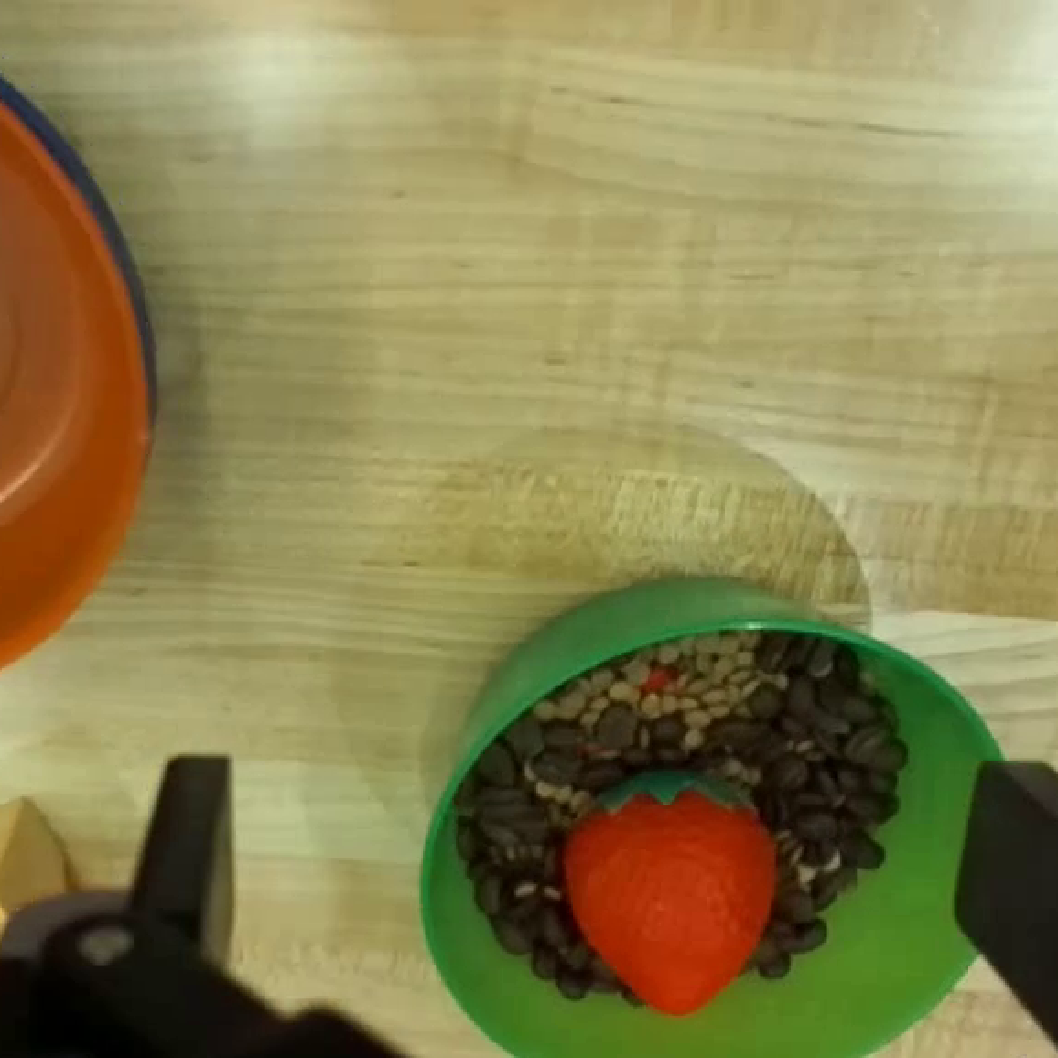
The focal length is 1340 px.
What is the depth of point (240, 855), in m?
0.327
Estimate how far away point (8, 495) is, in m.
0.272
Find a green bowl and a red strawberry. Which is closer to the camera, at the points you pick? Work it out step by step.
Green bowl: at (788, 1031), depth ~ 30.3 cm
Red strawberry: at (667, 863), depth ~ 27.3 cm
Depths: 27.3 < 30.3
Closer to the camera: red strawberry
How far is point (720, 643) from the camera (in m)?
0.281
